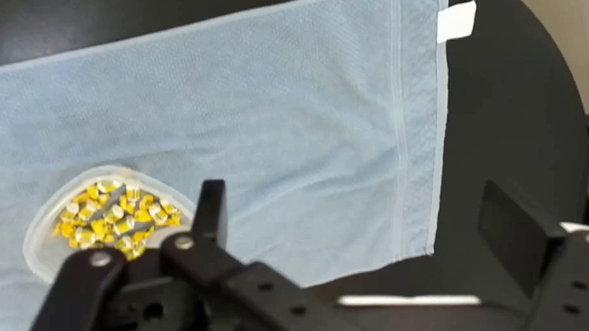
how far away is the lunchbox @ (50, 254) from the camera in this shot
Answer in a sentence. -> The range from the camera to the lunchbox @ (50, 254) is 54.2 centimetres.
how far away is the towel @ (272, 98) from the camera in this shot
Answer in a sentence. -> The range from the camera to the towel @ (272, 98) is 51.0 centimetres.
how far away is the spot at pixel (291, 200) from the camera in this shot
Answer in a sentence. -> The range from the camera to the spot at pixel (291, 200) is 58.9 centimetres.
how far away is the spot at pixel (553, 228) from the camera in this shot
Answer in a sentence. -> The range from the camera to the spot at pixel (553, 228) is 13.1 centimetres.
how far away is the spot at pixel (399, 163) from the camera in this shot
Answer in a sentence. -> The range from the camera to the spot at pixel (399, 163) is 60.1 centimetres.
